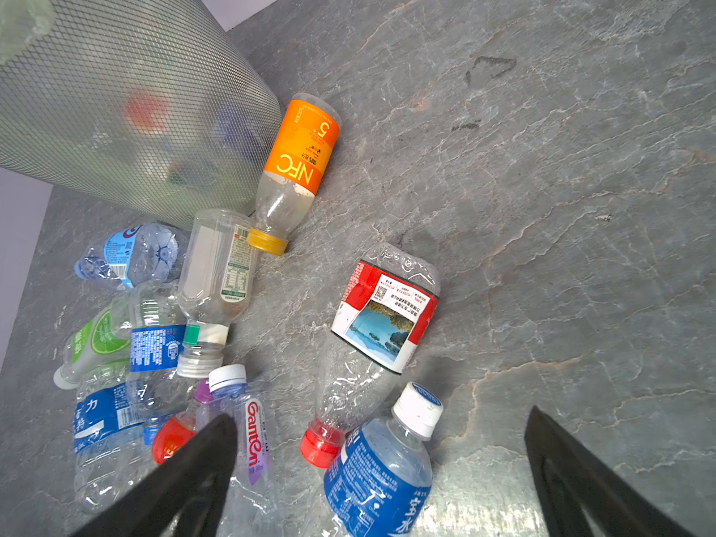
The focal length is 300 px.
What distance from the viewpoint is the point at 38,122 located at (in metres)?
0.226

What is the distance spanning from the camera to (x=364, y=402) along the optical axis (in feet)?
0.761

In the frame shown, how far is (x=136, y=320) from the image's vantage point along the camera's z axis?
1.120 ft

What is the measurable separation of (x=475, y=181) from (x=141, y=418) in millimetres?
417

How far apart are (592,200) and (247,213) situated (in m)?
0.362

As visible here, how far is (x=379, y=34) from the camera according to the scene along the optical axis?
372 millimetres

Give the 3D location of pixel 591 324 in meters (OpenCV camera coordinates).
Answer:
(0.170, 0.038, 0.207)

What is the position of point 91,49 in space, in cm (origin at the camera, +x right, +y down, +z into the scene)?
(-18.4, -14.3, 22.0)

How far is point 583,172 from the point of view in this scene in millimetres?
232

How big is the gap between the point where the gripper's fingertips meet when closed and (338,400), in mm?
146

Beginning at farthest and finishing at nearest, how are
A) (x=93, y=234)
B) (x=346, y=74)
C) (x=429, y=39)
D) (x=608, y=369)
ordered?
(x=93, y=234) > (x=346, y=74) > (x=429, y=39) > (x=608, y=369)

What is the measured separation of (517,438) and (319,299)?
0.670 ft

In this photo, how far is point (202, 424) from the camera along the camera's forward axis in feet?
0.932

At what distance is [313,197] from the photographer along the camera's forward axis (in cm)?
33.3

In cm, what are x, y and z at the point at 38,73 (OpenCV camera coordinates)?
(-20.6, -11.9, 20.8)

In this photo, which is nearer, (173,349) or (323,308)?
(323,308)

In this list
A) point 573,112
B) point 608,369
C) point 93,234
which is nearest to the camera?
point 608,369

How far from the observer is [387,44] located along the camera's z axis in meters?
0.362

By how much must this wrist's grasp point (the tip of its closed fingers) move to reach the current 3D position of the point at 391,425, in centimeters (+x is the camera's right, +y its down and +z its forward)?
(1.8, 5.8, 12.3)

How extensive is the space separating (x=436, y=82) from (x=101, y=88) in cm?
29.4

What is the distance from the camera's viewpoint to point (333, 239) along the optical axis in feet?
1.074

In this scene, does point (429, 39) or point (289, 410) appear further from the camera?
point (429, 39)

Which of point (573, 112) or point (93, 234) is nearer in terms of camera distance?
point (573, 112)

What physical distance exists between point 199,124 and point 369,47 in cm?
22.6

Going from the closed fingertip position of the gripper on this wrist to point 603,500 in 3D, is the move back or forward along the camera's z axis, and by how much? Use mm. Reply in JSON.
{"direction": "back", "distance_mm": 37}

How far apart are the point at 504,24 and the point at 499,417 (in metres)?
0.354

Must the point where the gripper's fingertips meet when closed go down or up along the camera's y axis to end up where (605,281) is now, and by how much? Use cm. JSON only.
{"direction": "up", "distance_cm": 3.8}
